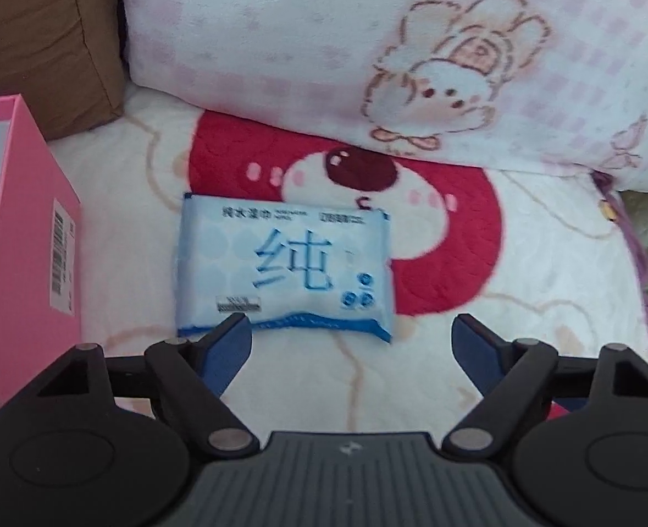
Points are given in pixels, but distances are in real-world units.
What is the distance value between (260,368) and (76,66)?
195mm

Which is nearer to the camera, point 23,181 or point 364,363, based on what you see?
point 23,181

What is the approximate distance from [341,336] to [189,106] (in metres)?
0.175

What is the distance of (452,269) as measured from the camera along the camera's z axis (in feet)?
0.883

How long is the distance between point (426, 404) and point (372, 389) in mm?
37

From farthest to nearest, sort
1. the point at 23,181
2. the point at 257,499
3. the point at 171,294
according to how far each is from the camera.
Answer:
the point at 171,294 → the point at 23,181 → the point at 257,499

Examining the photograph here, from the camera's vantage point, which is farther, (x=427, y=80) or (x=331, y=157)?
(x=331, y=157)

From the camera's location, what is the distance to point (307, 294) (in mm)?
211

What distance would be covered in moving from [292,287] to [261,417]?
0.074m

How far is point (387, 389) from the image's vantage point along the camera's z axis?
234mm

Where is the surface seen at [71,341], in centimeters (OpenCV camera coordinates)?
(-12.6, 4.2, 17.5)

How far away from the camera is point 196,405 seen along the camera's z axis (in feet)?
0.242

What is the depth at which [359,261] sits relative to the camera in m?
0.228

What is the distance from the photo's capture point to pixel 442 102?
23.6 cm

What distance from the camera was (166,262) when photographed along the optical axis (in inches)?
8.62

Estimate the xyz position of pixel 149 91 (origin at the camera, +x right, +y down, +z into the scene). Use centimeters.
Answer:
(-11.9, -11.3, 24.2)

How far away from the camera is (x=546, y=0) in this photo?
16.9 cm

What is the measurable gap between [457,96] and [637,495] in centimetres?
24.1

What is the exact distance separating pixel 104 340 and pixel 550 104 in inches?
12.74

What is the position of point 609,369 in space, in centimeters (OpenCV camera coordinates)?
(6.4, 2.6, 7.5)

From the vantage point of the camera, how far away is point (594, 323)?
0.290 metres

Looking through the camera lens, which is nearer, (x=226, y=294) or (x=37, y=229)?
(x=37, y=229)

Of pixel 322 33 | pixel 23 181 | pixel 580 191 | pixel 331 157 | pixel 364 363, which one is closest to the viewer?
pixel 23 181
